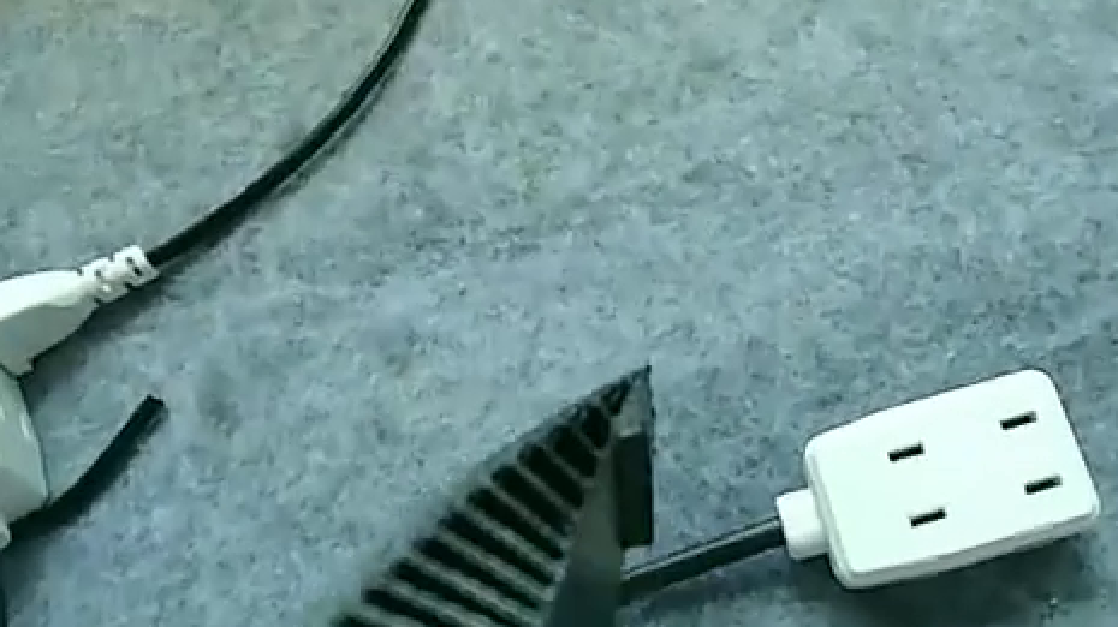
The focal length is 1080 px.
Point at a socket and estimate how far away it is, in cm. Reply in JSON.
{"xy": [950, 481], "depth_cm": 20.1}
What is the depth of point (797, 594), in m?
0.212
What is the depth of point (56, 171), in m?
0.273
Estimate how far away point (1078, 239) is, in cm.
23.3
